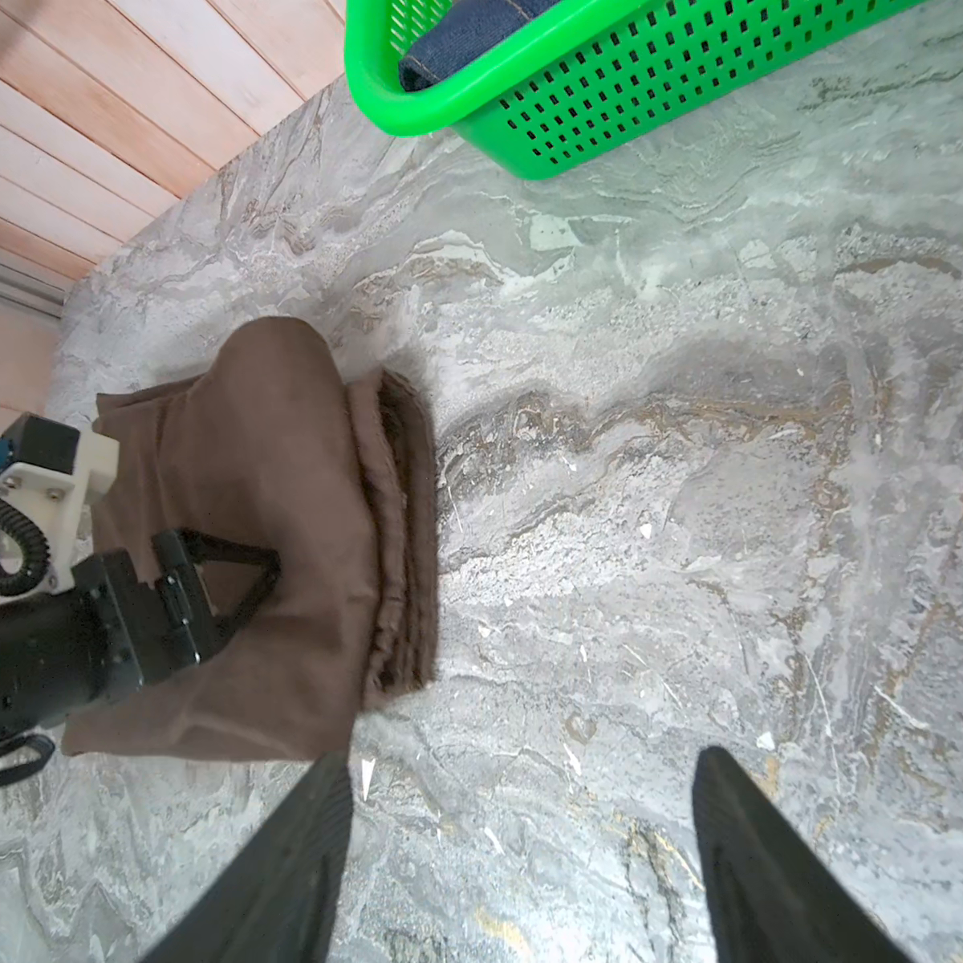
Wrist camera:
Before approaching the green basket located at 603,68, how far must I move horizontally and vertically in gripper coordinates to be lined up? Right 3.9 centimetres and up 12.7 centimetres
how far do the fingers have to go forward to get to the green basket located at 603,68 20.5 centimetres
